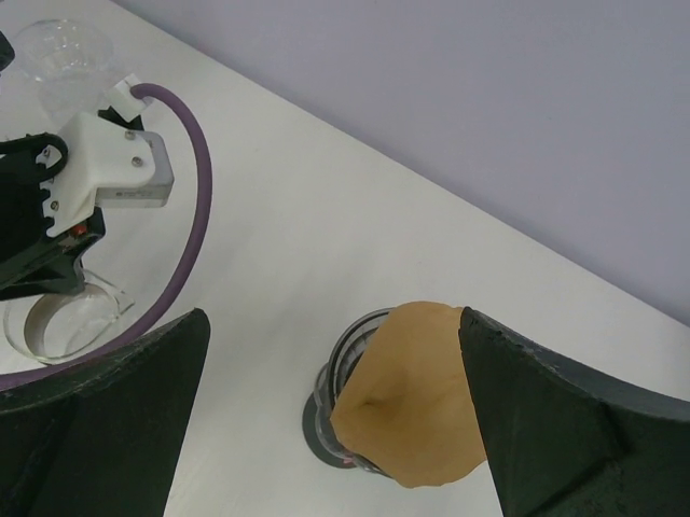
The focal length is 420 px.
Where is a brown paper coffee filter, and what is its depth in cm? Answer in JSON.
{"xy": [403, 414], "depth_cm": 22.6}
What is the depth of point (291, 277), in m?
0.504
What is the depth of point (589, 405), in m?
0.074
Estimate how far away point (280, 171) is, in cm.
56.8
